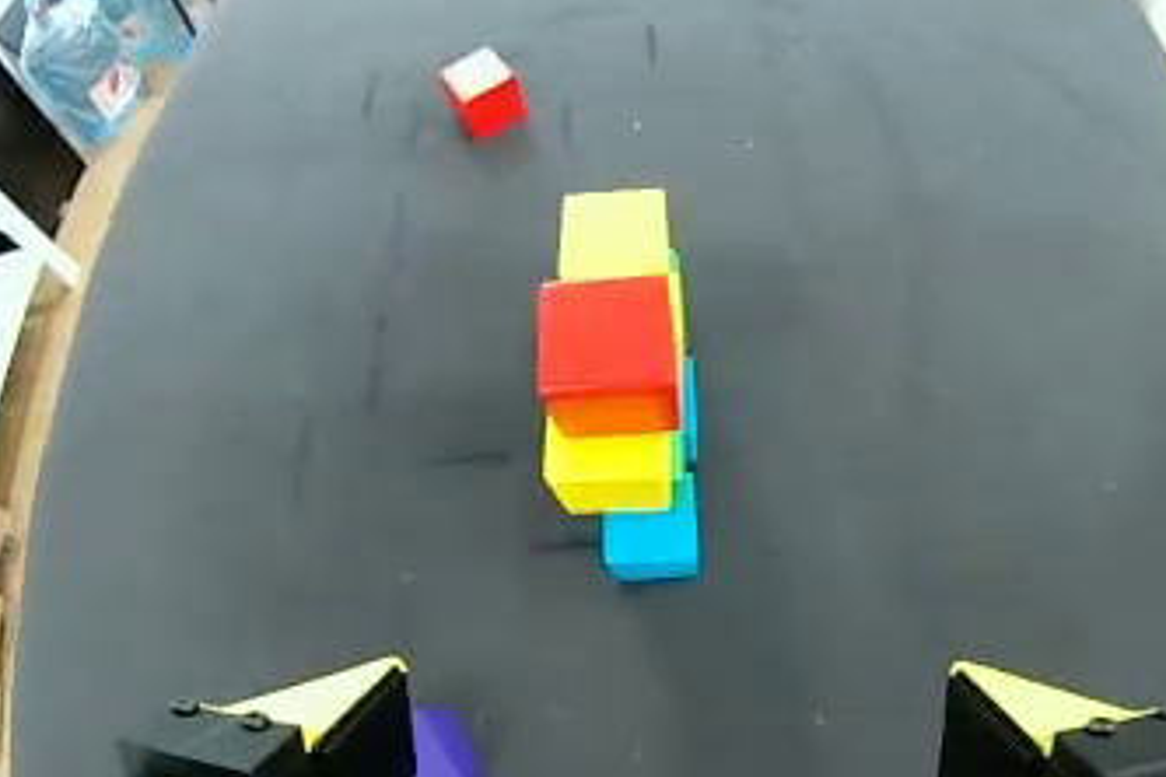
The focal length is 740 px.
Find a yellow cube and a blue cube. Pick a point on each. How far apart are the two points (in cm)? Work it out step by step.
Yellow cube: pixel (614, 229), depth: about 21.4 cm
Blue cube: pixel (646, 544), depth: about 23.7 cm
Difference in the image plane: about 9.8 cm
Depth difference = 23.7 - 21.4 = 2.3 cm
Straight-line distance = sqrt(difference in the image plane^2 + depth difference^2) = sqrt(9.8^2 + 2.3^2) = 10.1 cm
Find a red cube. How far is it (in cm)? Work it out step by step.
Position in the image: (607, 327)
Edge pixels: (602, 281), (611, 431)
Span in pixels = sqrt((611 - 602)^2 + (431 - 281)^2) = 150 px
Real span: about 3.6 cm
Distance from the camera = focal length * real span / span in pixels = 740 * 3.6 / 150 = 17.8 cm
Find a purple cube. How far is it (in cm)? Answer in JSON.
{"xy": [449, 764], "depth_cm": 21.1}
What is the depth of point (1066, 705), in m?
0.084
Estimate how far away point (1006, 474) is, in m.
0.270
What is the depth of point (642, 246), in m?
0.211
